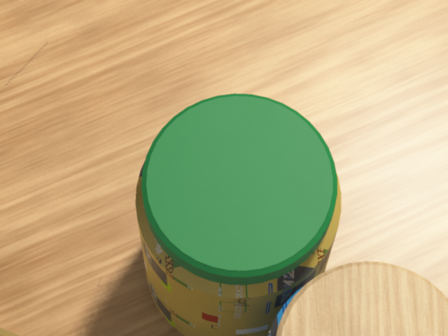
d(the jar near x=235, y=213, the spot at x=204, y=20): 0.187 m
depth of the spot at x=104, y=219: 0.603 m
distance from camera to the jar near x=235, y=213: 0.481 m
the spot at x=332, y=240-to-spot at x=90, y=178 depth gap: 0.112 m
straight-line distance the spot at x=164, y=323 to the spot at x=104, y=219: 0.059 m
